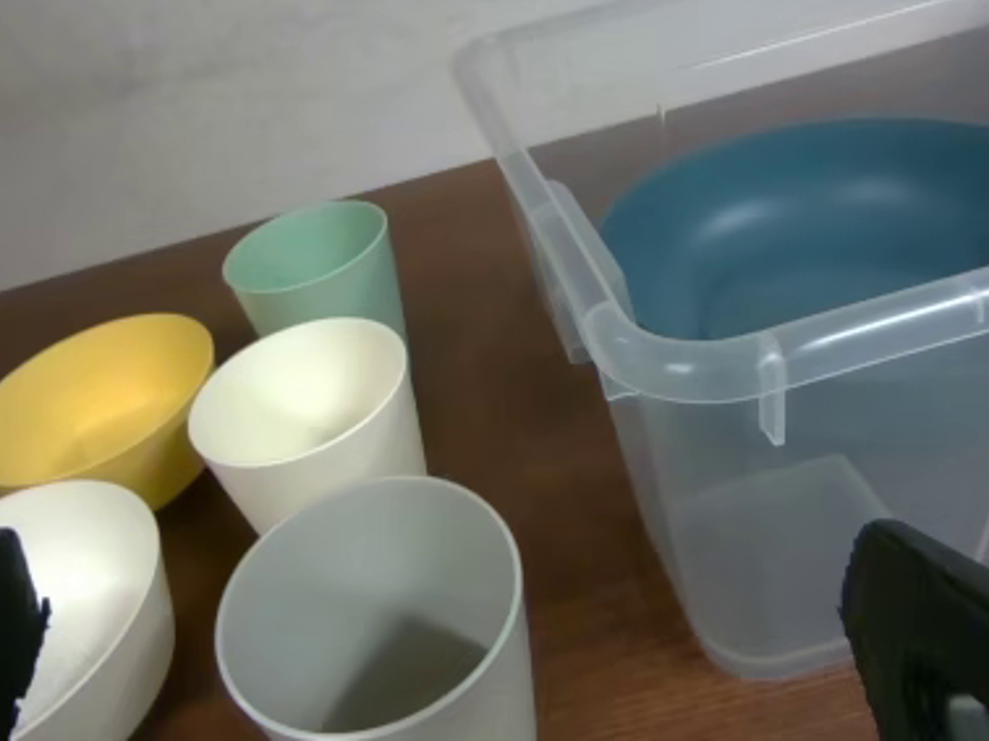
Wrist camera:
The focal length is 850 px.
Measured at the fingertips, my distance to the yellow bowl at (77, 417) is 38.6 cm.
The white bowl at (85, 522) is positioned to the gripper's left.
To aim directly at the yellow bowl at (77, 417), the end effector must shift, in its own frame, down.
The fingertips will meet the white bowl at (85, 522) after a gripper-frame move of 14.1 cm to the left, 15.8 cm down and 18.0 cm forward.
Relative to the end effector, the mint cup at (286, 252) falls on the left.
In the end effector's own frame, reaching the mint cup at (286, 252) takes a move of 7.7 cm to the left, 9.5 cm down and 29.1 cm forward.
